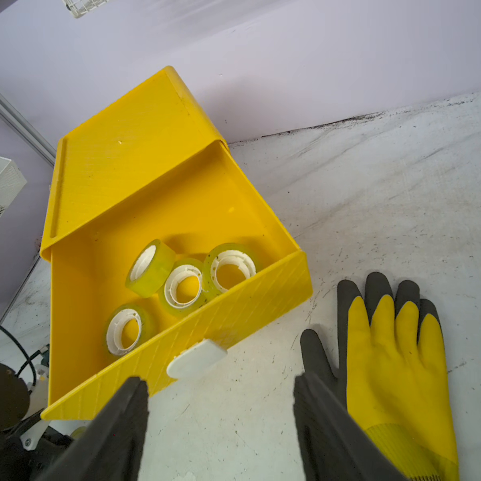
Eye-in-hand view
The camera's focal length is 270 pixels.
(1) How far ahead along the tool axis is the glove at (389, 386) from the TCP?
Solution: Roughly 10.3cm.
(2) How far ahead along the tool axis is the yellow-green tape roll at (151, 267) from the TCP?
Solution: Roughly 12.6cm.
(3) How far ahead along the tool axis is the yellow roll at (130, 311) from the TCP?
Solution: Roughly 11.9cm.
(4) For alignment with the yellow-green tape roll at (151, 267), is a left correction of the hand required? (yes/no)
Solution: Yes
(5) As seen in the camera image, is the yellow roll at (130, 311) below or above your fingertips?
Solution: In the camera image, the yellow roll at (130, 311) is above the fingertips.
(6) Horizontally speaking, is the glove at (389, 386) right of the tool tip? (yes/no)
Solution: Yes
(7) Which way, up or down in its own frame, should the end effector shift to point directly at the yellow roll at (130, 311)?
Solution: It's down.
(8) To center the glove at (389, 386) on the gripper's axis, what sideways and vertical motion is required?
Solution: Go 15.7cm right and 14.1cm down.
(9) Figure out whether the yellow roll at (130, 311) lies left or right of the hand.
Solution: For the yellow roll at (130, 311), it's left.
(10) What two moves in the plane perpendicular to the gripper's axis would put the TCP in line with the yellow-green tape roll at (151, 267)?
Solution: Move the gripper 5.7cm left and 3.5cm down.
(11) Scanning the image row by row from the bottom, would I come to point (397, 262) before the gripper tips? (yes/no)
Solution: No.
